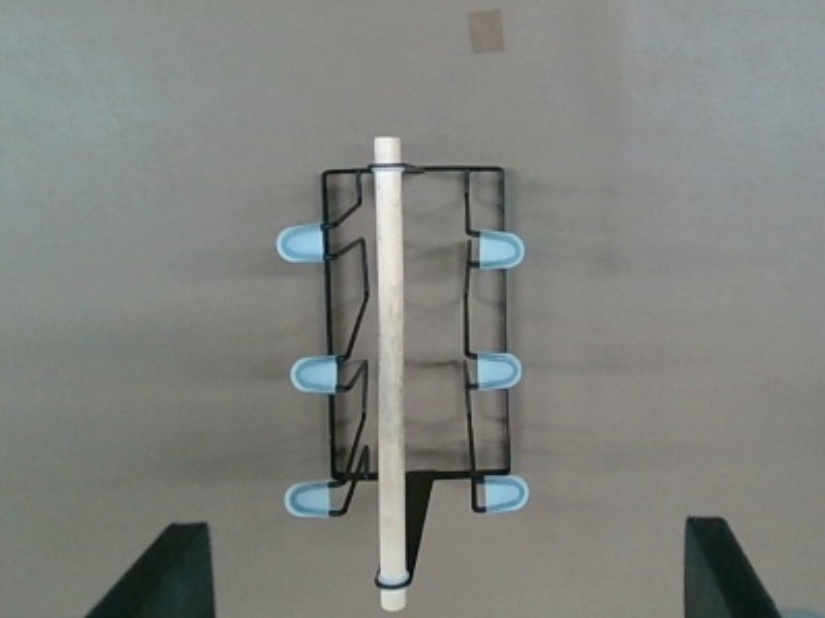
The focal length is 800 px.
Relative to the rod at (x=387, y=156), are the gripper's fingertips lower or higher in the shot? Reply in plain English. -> The gripper's fingertips are lower in the shot.
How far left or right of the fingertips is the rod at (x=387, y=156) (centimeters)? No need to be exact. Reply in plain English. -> The sideways correction needed to align the end effector with the rod at (x=387, y=156) is 5 cm to the left.
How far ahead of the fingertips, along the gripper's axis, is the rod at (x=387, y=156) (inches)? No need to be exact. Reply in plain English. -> In the pointing direction, the distance still to close between the jaws and the rod at (x=387, y=156) is 10 in.
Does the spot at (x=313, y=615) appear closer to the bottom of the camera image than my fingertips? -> Yes.
